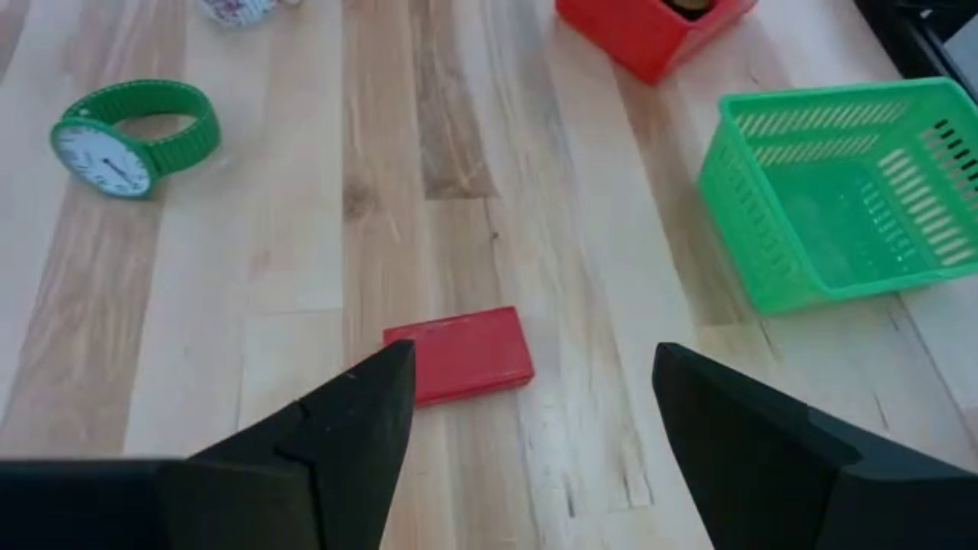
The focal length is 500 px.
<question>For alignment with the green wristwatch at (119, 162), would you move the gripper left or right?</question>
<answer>left</answer>
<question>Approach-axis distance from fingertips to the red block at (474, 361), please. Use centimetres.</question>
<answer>9.6 cm</answer>
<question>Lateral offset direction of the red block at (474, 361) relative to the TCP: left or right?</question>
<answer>left</answer>
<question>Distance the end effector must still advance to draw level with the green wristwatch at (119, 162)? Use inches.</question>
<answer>5.5 in</answer>
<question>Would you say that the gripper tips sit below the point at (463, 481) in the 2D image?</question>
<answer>no</answer>
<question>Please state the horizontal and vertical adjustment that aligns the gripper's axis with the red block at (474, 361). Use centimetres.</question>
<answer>1.8 cm to the left and 5.6 cm down</answer>
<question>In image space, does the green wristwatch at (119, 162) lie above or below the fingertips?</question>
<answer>above</answer>
